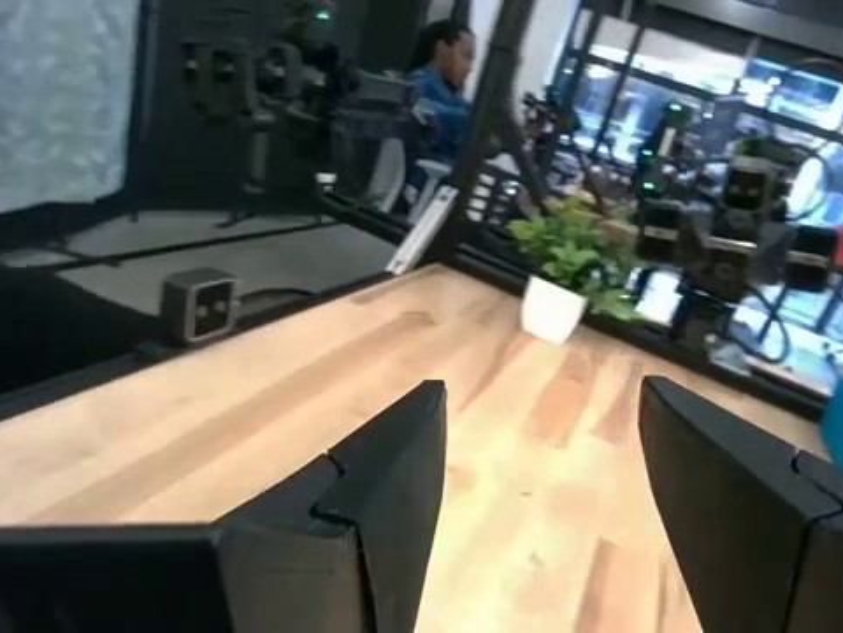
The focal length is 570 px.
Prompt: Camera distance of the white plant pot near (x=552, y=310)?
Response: From the lens, the white plant pot near (x=552, y=310) is about 66.1 cm away.

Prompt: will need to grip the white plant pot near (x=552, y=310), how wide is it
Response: In reality, the white plant pot near (x=552, y=310) is 6.7 cm wide.

